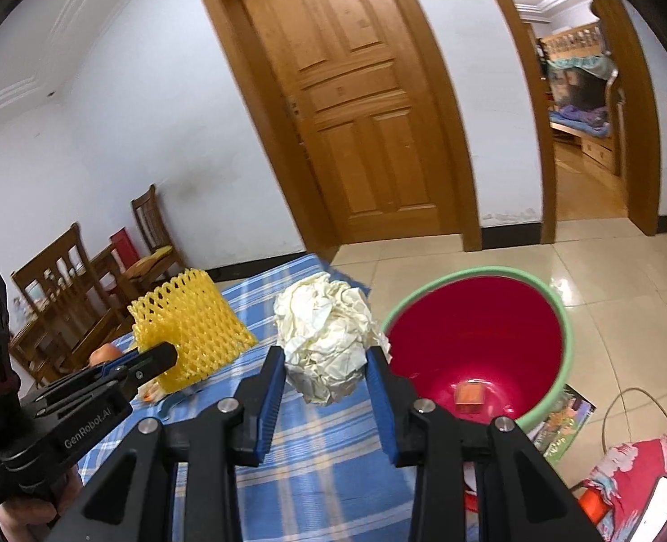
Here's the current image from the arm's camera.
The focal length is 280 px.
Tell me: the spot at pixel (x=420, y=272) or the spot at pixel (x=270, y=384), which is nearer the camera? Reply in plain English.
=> The closer one is the spot at pixel (x=270, y=384).
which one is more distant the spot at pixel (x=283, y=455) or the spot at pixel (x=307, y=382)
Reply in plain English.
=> The spot at pixel (x=283, y=455), it's more distant.
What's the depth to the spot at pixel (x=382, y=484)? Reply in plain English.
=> The depth is 15.9 cm.
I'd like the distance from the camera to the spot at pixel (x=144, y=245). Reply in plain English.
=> Approximately 199.2 cm.
